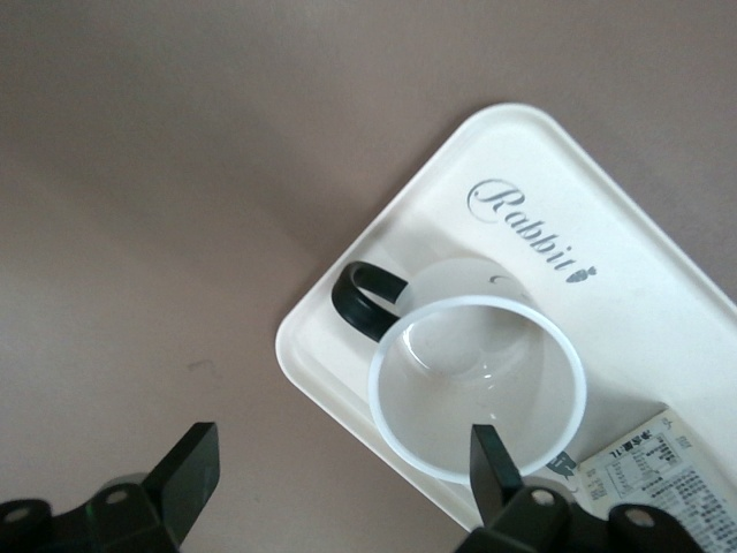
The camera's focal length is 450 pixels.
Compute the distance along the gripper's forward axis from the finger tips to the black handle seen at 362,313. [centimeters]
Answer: 4.8 cm.
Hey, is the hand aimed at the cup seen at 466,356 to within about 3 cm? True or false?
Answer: False.
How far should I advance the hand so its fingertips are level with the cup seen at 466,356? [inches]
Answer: 4.7 in.
